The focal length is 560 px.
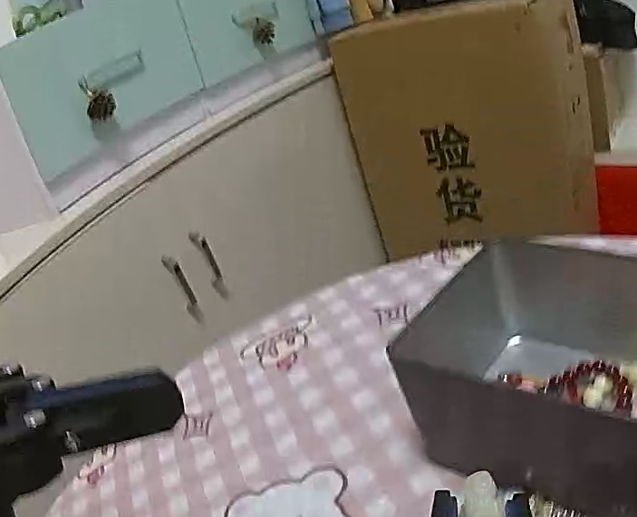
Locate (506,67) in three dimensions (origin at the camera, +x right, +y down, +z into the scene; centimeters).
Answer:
(31.4, -35.5, 93.2)

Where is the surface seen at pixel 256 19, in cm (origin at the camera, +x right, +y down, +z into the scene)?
(-15.7, -50.8, 111.9)

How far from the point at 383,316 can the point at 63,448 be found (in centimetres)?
24.9

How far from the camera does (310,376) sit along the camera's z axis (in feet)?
1.11

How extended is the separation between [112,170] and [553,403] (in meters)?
0.89

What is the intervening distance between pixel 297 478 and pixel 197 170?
28.75 inches

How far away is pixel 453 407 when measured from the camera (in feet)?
0.68

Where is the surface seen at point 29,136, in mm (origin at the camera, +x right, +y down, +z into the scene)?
(-463, -207, 785)

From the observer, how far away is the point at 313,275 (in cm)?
115.5

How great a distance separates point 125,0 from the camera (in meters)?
0.88

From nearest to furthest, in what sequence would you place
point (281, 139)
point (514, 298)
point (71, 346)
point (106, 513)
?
1. point (514, 298)
2. point (106, 513)
3. point (71, 346)
4. point (281, 139)

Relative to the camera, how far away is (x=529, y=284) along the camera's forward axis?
266 mm

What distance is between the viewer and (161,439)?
340 millimetres

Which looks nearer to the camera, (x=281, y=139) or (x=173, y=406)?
(x=173, y=406)

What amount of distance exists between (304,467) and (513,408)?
0.13m

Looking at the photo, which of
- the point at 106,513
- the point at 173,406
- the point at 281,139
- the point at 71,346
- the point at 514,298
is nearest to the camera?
the point at 173,406

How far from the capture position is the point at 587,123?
116.2cm

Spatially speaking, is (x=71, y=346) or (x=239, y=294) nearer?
(x=71, y=346)

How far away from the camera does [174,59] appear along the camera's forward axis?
98.1 cm

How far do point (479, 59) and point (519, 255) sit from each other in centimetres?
80.4

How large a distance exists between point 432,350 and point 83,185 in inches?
31.18

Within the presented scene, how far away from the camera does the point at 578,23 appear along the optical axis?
117.0 centimetres

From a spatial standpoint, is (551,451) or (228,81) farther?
(228,81)
